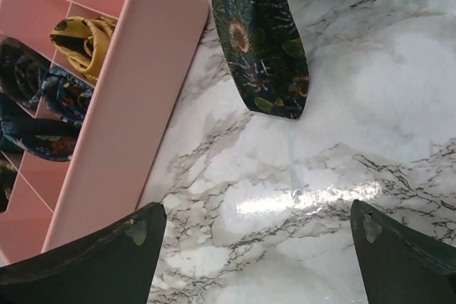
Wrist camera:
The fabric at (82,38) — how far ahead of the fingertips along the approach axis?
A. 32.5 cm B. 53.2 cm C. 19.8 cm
C. 19.8 cm

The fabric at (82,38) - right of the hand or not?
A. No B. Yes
A. No

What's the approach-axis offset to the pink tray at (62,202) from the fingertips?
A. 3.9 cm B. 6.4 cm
B. 6.4 cm

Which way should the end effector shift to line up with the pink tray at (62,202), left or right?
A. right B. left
B. left

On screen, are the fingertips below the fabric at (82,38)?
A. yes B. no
A. yes

